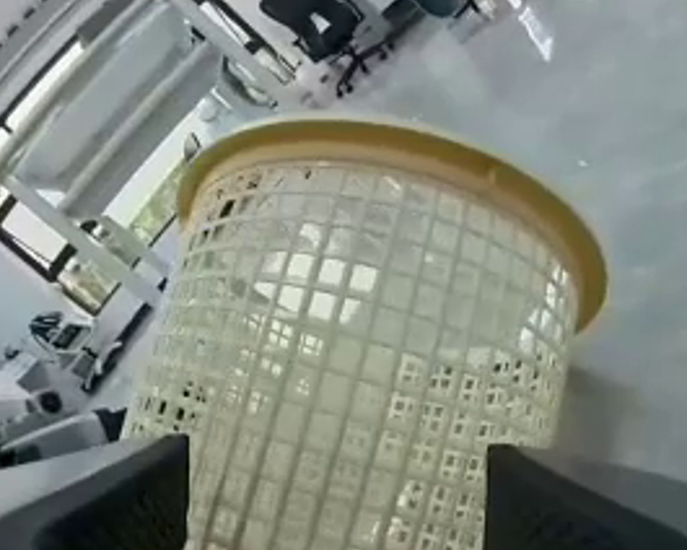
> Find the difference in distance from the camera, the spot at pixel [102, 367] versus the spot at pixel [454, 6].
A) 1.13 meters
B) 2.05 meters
B)
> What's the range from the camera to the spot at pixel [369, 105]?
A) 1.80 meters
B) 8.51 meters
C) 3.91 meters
A)
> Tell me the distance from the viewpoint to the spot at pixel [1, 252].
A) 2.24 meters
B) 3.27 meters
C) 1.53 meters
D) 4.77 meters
B)
